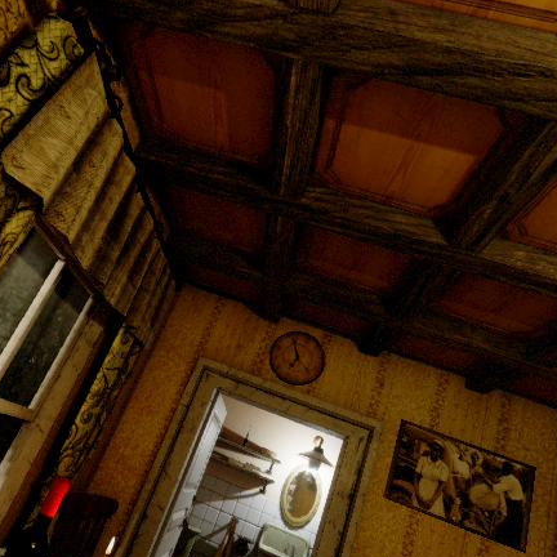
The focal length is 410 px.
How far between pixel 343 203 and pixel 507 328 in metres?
1.39

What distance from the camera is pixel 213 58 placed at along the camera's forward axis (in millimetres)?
1697

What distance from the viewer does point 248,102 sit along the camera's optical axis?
1.82 meters

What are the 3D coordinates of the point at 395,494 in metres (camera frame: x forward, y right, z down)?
(2.93, 0.84, 1.58)

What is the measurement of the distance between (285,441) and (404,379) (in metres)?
2.77

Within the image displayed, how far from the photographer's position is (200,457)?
3.39 m

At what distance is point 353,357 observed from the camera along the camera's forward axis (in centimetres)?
340

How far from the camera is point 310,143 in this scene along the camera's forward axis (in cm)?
177

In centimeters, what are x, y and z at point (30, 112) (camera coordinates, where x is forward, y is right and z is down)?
(117, -71, -46)

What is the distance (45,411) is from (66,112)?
147 centimetres

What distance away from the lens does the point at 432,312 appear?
2775 millimetres

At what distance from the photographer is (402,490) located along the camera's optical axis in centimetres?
295

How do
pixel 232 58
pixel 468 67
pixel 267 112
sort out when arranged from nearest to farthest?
pixel 468 67 → pixel 232 58 → pixel 267 112

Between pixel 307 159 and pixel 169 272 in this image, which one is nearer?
pixel 307 159

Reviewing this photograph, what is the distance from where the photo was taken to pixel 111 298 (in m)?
1.91

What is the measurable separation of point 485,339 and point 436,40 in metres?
1.98

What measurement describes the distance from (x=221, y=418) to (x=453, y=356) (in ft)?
7.11

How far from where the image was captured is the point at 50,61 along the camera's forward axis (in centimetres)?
122

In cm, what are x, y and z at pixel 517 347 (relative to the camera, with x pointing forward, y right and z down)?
(272, 148, 45)

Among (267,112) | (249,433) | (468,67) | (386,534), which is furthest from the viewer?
(249,433)

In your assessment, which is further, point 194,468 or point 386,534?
point 194,468

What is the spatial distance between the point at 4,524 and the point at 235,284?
7.20ft

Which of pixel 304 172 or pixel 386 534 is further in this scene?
pixel 386 534
